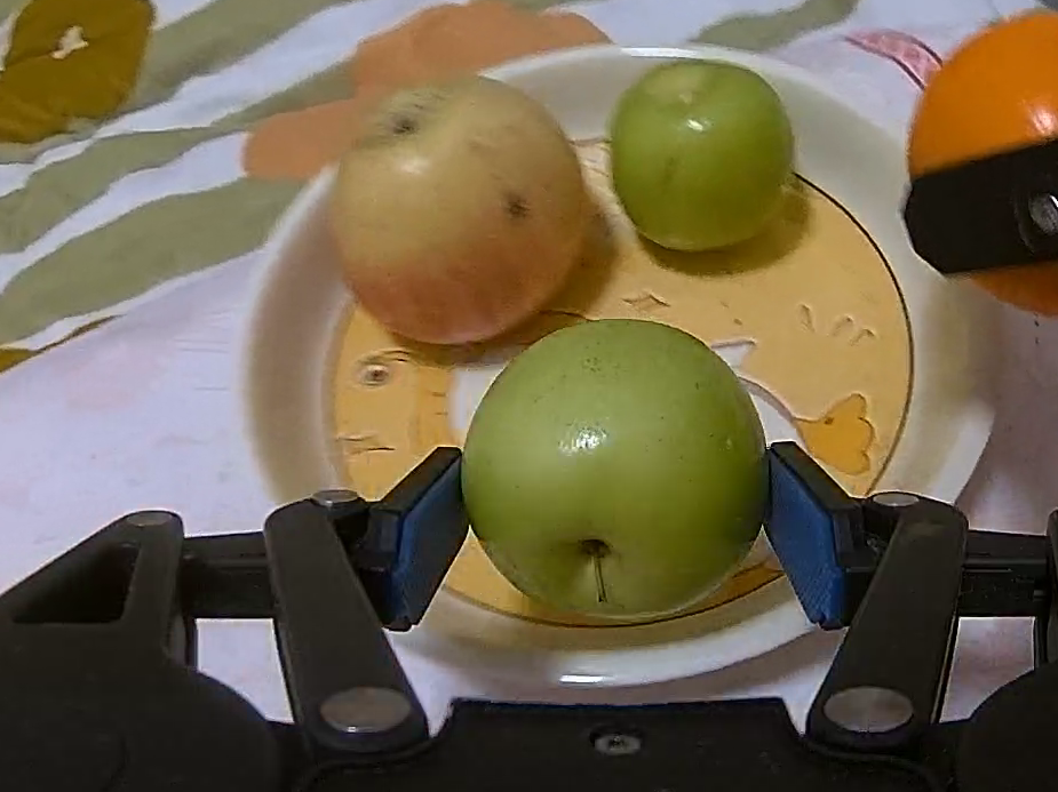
[request] Say how far the cream plate at pixel column 857, row 352 is from the green apple at pixel column 615, row 449.
[reply] 11.5 centimeters
[request] Could you tell me the width of the green apple at pixel column 615, row 449?
[reply] 4.9 centimeters
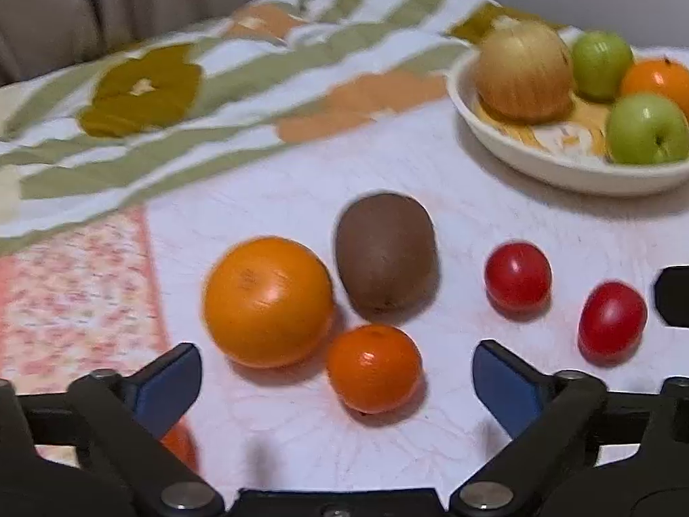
[request] Say how far the brown kiwi at pixel column 384, row 237 is from the cream plate at pixel column 576, row 166.
[reply] 11.2 centimeters
[request] Could you tell me the width of the brown kiwi at pixel column 384, row 237?
[reply] 4.8 centimeters
